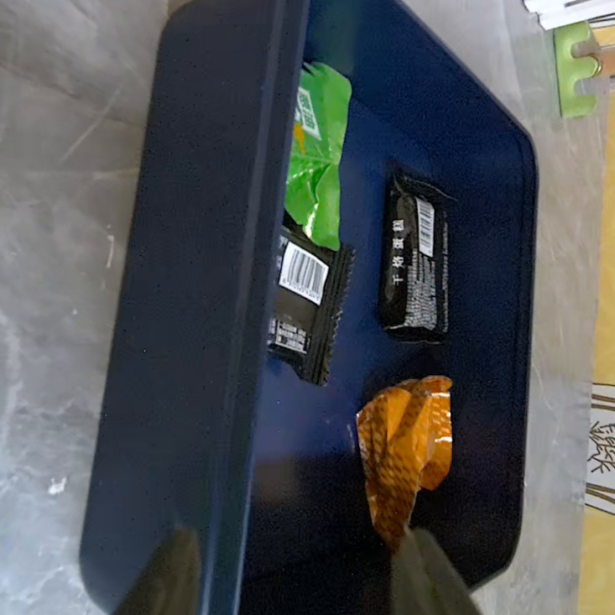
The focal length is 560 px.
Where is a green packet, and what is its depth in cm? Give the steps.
Location: (315, 148)
Edges: (311, 240), (324, 65)
Size in pixels = √((324 - 311)² + (240 - 65)²) = 175 px
Physical size ≈ 6.7 cm
Depth = focal length × physical size / size in pixels = 560 × 6.7 / 175 = 21.4 cm
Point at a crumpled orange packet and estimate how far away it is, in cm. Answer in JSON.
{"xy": [405, 445], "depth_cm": 24.0}
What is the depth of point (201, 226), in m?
0.15
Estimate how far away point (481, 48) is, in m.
0.38
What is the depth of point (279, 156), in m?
0.14
